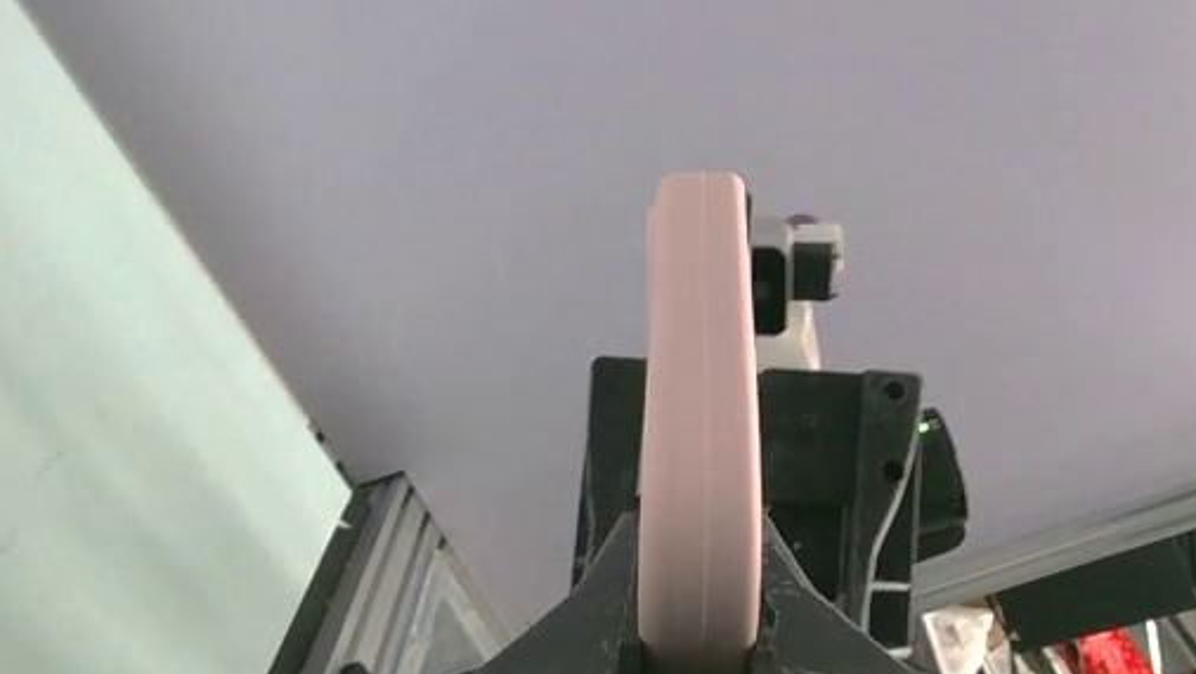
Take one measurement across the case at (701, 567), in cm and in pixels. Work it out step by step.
True size ≈ 1.2 cm
Edge pixels: (639, 566), (760, 568)
Apparent size = √((760 − 639)² + (568 − 566)²) = 121 px
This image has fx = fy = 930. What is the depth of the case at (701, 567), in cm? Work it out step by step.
Distance from the camera = focal length × true size / apparent size = 930 × 1.2 / 121 = 9.2 cm
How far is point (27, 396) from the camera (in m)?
0.449
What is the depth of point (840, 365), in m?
0.788
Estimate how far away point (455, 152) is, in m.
0.671
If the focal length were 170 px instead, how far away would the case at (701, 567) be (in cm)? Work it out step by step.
Distance from the camera = focal length × true size / apparent size = 170 × 1.2 / 121 = 1.7 cm
